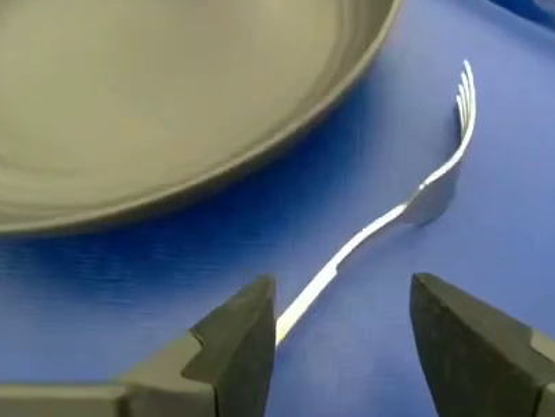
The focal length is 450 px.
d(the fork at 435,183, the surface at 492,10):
0.114m
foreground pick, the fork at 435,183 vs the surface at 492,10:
The fork at 435,183
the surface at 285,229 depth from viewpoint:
0.163m
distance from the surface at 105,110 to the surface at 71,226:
0.080m
